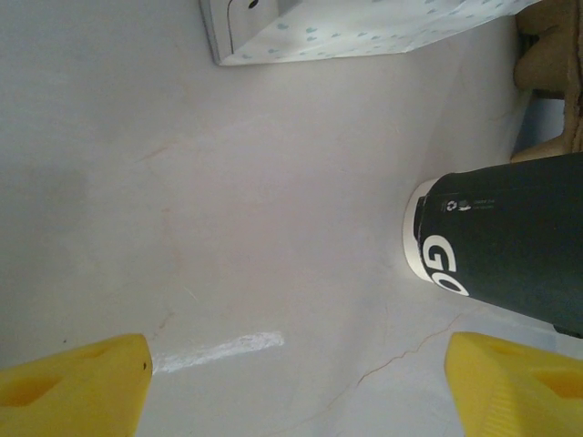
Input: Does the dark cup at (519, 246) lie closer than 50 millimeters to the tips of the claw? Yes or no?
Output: No.
